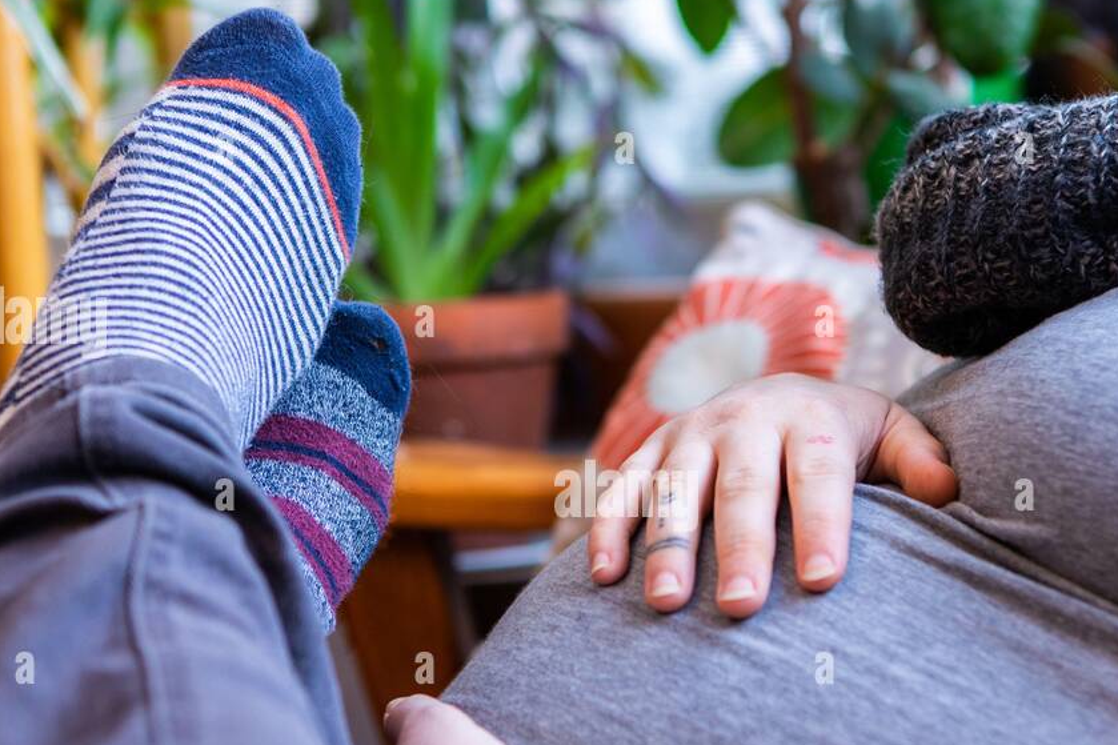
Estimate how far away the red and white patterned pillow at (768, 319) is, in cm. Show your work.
Edges: (591, 452), (942, 361)
Actual size ≈ 30.4 cm
Apparent size = √((942 - 591)² + (452 - 361)²) = 363 px
Focal length ≈ 1460 px
Distance = focal length × actual size / apparent size = 1460 × 30.4 / 363 = 122.3 cm
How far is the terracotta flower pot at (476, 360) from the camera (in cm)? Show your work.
Edges: (384, 306), (570, 306)
Actual size ≈ 19.4 cm
Apparent size = 570 - 384 = 186 px
Distance = focal length × actual size / apparent size = 1460 × 19.4 / 186 = 152.3 cm
